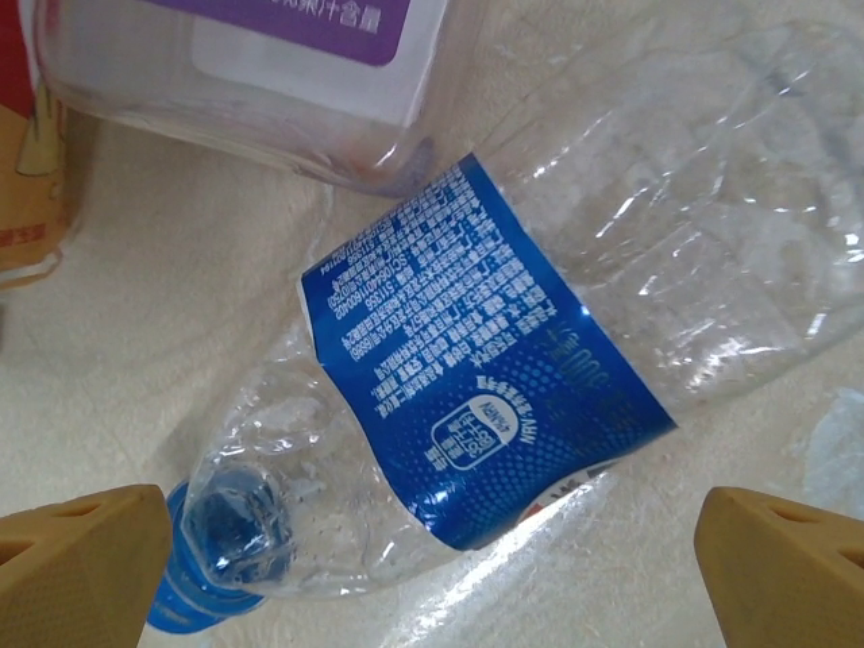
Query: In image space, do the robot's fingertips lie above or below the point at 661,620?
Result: above
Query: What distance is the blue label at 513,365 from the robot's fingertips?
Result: roughly 3.4 cm
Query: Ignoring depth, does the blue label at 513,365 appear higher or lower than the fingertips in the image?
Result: higher
